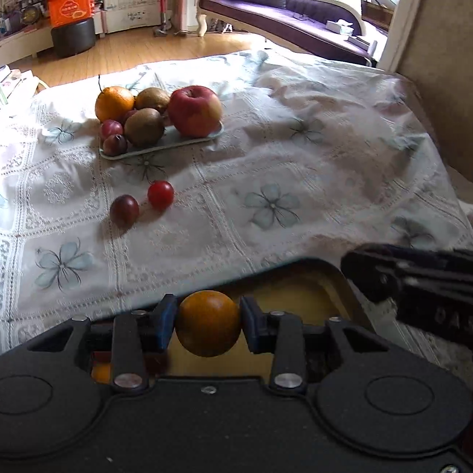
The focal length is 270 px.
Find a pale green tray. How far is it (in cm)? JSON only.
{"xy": [171, 144], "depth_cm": 38.3}
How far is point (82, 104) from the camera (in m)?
0.452
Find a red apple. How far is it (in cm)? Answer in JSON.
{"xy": [195, 110], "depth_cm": 34.0}
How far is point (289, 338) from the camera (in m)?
0.082
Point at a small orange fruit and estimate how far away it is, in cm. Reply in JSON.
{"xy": [208, 325], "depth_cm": 12.3}
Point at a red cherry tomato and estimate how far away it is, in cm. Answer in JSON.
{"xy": [161, 195], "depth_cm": 33.1}
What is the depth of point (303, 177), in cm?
37.0
